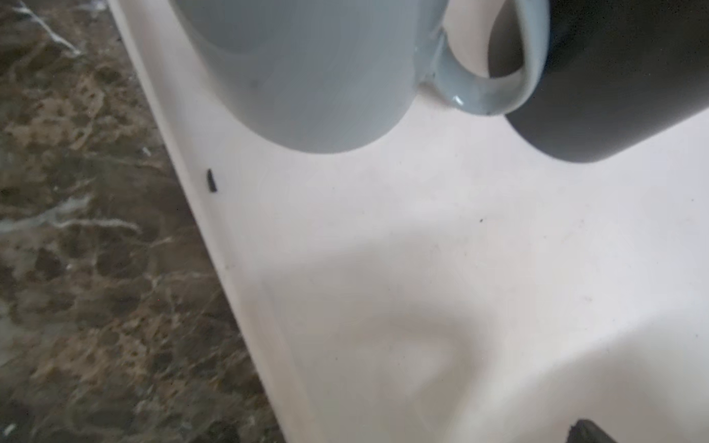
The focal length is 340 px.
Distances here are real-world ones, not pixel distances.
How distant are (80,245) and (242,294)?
0.06 meters

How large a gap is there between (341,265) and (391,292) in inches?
0.81

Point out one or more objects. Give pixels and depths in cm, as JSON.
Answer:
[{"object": "grey mug", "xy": [296, 47], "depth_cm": 8.7}, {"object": "upright black mug", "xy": [684, 47], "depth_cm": 7.8}]

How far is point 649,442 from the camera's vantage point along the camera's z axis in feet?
0.39

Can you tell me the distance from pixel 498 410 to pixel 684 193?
0.12m

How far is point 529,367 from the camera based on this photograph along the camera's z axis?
0.12 meters

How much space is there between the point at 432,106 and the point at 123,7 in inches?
4.51

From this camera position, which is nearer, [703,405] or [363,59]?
[363,59]

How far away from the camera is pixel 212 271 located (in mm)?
127

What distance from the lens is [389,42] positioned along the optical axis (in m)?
0.09

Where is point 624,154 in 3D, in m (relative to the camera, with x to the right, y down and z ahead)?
(0.119, -0.028, 0.139)

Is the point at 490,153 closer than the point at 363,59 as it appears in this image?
No

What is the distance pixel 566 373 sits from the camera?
0.399 feet

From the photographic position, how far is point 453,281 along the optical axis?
126mm

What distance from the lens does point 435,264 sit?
0.13 m

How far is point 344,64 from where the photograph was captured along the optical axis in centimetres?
9.3

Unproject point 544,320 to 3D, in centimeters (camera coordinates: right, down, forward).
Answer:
(7.5, 3.7, 12.5)
